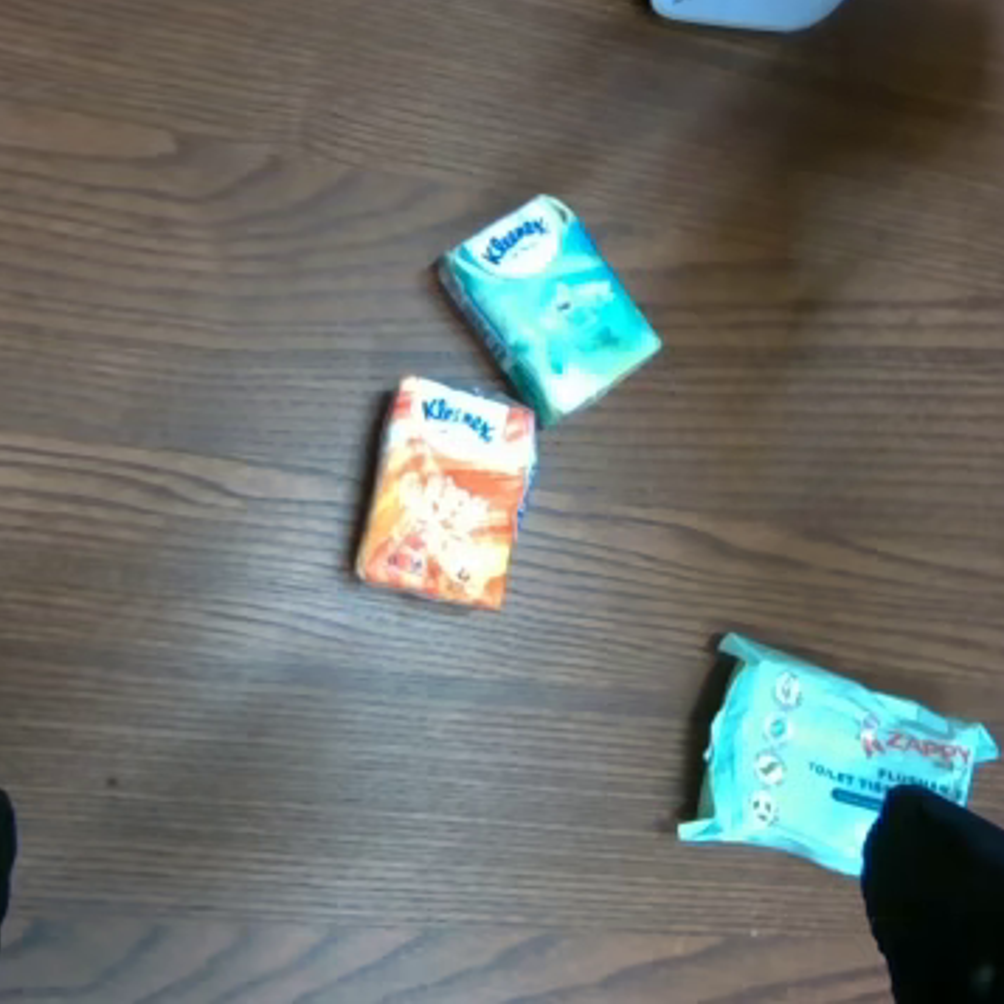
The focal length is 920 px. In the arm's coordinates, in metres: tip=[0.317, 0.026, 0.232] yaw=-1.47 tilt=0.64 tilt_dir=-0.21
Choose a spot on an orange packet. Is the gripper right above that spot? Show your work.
Orange packet: at (457, 459)
Spot straight below the gripper: (278, 692)
Error right in the picture ≈ 0.057 m
Error up in the picture ≈ 0.082 m
Picture right, in the arm's axes = (cos(yaw), sin(yaw)) = (cos(-1.47), sin(-1.47)) = (0.101, -0.995)
Picture up, in the arm's axes = (-sin(yaw), cos(yaw)) = (0.995, 0.101)
Move = error right · picture right + error up · picture up = 0.057 · (0.101, -0.995) + 0.082 · (0.995, 0.101) = (0.087, -0.048) m
Target = tip + move = (0.317, 0.026) + (0.087, -0.048) = (0.404, -0.022) m
Length of the move = √(0.087² + (-0.048)²) = 0.099 m
Lined up (within 0.02 m)? 0.099 ≥ 0.02, so no
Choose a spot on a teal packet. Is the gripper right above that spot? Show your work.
Teal packet: at (816, 741)
Spot straight below the gripper: (278, 692)
Error right in the picture ≈ 0.200 m
Error up in the picture ≈ -0.017 m
Picture right, in the arm's axes = (cos(yaw), sin(yaw)) = (cos(-1.47), sin(-1.47)) = (0.101, -0.995)
Picture up, in the arm's axes = (-sin(yaw), cos(yaw)) = (0.995, 0.101)
Move = error right · picture right + error up · picture up = 0.200 · (0.101, -0.995) + (-0.017) · (0.995, 0.101) = (0.003, -0.201) m
Target = tip + move = (0.317, 0.026) + (0.003, -0.201) = (0.320, -0.175) m
Length of the move = √(0.003² + (-0.201)²) = 0.201 m
Lined up (within 0.02 m)? 0.201 ≥ 0.02, so no
